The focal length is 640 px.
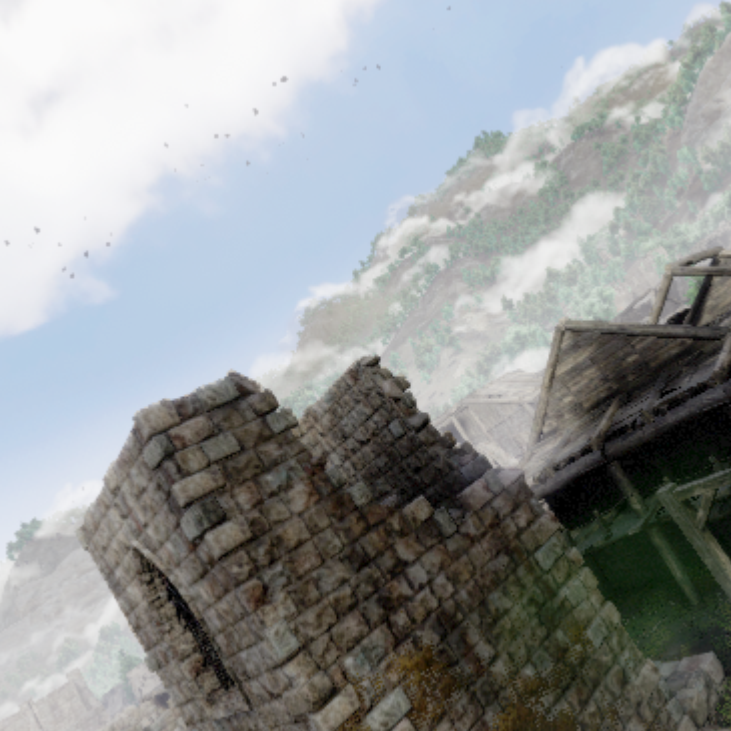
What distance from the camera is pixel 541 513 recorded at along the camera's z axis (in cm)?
1238

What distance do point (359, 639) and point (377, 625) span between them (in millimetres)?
369

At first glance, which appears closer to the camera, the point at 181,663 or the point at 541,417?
the point at 181,663

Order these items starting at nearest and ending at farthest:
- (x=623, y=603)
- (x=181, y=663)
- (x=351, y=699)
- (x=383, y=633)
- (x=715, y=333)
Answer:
1. (x=351, y=699)
2. (x=383, y=633)
3. (x=181, y=663)
4. (x=715, y=333)
5. (x=623, y=603)

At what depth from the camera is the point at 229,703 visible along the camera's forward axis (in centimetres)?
1098

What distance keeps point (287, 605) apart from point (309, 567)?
0.64 m

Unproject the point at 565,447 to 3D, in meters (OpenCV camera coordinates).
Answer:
(6.67, 2.77, 20.56)

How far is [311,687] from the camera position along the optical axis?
8.82m

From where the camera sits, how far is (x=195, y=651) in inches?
472

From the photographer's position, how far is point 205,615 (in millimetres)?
10504

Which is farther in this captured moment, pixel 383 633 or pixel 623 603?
pixel 623 603

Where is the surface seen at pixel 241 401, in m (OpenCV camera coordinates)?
(-1.94, 0.61, 10.57)

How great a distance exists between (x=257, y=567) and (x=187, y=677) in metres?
4.14

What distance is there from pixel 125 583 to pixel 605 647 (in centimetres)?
928

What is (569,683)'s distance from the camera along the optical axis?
10.8 meters

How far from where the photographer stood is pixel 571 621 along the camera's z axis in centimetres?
1142

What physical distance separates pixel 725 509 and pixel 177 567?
44.5 ft

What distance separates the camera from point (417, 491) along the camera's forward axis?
47.9 ft

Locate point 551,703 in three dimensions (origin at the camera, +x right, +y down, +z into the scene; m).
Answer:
(3.15, 5.71, 10.43)

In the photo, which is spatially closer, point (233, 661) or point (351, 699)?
point (351, 699)

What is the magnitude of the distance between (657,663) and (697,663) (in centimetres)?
126

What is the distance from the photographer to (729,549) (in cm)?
1835

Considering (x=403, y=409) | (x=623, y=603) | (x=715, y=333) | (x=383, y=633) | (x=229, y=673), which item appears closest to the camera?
(x=383, y=633)
